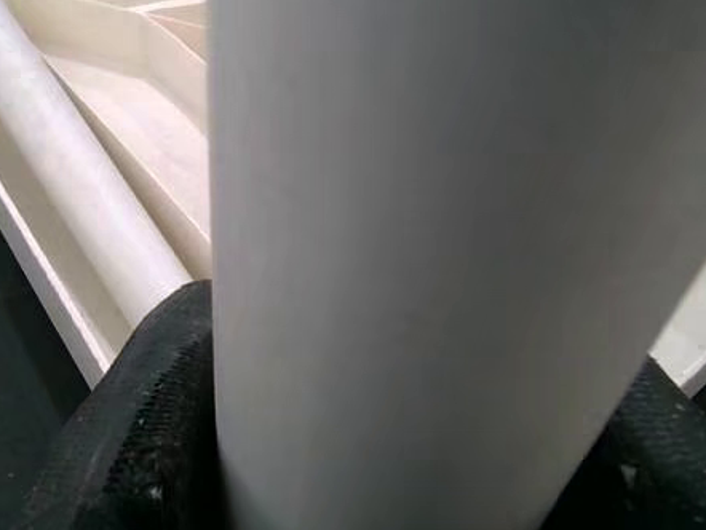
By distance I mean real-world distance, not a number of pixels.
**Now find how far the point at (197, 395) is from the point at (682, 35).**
Around 5.2 cm, point to point.

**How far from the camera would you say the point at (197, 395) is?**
6.6 cm from the camera.

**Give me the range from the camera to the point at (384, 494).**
I'd say 5.6 cm.

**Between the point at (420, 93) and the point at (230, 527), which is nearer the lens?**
The point at (420, 93) is the nearer one.

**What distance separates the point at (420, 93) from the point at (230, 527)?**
Just about 5.0 cm.

